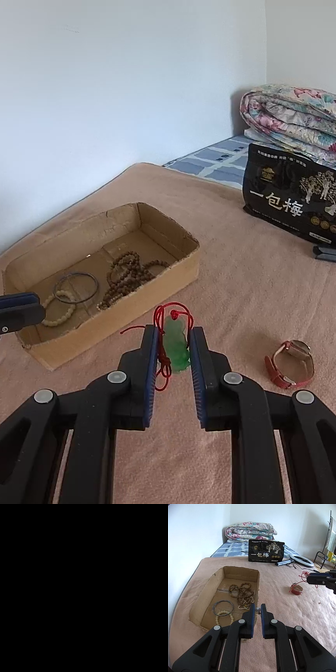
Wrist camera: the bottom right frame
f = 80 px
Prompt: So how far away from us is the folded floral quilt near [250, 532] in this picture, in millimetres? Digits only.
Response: 912

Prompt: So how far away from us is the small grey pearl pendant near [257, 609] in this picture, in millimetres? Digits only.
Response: 139

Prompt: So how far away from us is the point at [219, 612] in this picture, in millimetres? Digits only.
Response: 225

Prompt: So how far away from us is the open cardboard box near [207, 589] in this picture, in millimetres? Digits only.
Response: 248

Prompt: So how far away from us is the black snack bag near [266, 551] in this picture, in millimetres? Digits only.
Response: 460

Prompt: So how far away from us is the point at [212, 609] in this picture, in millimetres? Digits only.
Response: 236

